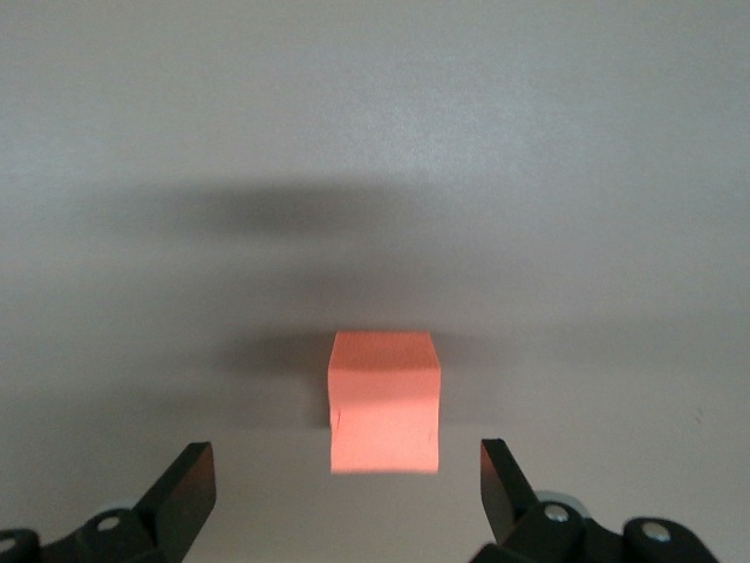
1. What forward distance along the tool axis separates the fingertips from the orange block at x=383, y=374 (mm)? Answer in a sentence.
Measured along the approach axis, the fingertips are short of the orange block at x=383, y=374 by 71 mm.
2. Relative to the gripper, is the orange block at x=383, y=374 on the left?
no
